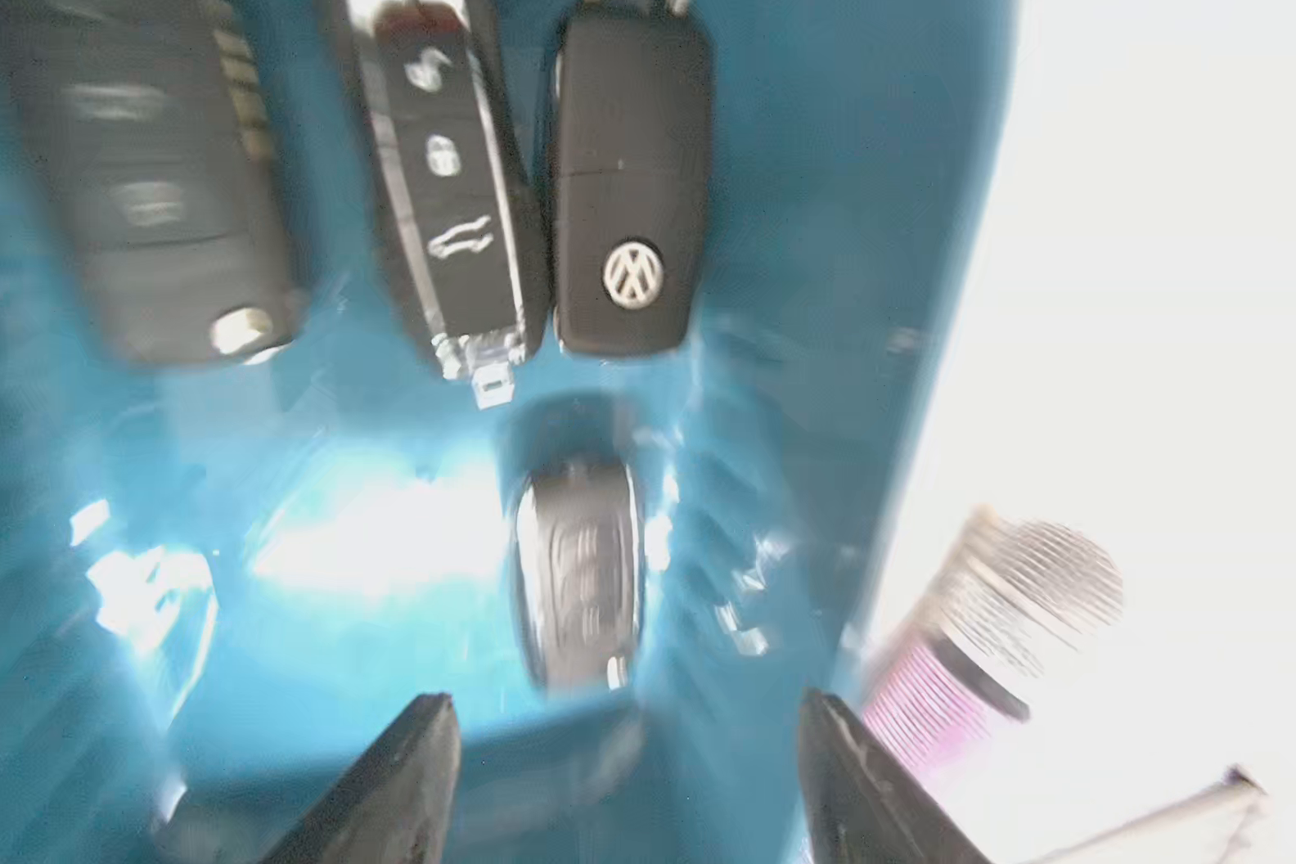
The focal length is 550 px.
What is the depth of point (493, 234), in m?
0.097
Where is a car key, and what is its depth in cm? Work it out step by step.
Position in the image: (632, 66)
Edges: (553, 160), (710, 163)
Size in pixels = √((710 − 553)² + (163 − 160)²) = 157 px
True size ≈ 2.9 cm
Distance = focal length × true size / size in pixels = 550 × 2.9 / 157 = 10.2 cm
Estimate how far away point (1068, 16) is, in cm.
13.8
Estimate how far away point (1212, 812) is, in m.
0.381
